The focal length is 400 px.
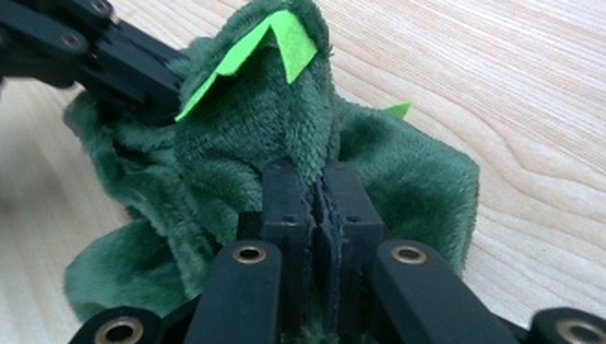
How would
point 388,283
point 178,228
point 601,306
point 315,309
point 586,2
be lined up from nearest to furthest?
1. point 388,283
2. point 315,309
3. point 178,228
4. point 601,306
5. point 586,2

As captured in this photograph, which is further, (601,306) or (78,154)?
(78,154)

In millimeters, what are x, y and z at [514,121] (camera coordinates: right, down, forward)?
(94, -23, 186)

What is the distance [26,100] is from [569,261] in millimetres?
328

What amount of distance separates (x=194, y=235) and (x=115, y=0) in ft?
0.970

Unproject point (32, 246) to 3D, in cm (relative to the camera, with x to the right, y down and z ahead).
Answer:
(-14.2, 3.9, 19.9)

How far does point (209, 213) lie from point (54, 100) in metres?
0.222

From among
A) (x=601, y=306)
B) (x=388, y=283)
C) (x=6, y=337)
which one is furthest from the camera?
(x=6, y=337)

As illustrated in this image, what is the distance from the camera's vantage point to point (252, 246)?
2.79 inches

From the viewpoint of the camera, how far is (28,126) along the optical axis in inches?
10.02

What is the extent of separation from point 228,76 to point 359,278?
0.206ft

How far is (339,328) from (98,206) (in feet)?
0.563

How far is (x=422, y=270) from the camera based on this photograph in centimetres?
6.7

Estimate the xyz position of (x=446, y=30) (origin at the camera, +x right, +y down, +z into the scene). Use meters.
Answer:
(0.078, -0.078, 0.226)

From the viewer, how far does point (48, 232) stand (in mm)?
202

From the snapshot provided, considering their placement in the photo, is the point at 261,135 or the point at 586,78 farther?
the point at 586,78

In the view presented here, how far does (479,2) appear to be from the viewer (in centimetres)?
23.3

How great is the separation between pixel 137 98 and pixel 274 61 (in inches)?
2.40

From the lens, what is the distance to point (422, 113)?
0.198m

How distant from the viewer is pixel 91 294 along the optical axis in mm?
135

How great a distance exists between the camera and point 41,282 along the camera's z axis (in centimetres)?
18.6

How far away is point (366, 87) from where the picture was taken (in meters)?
0.215
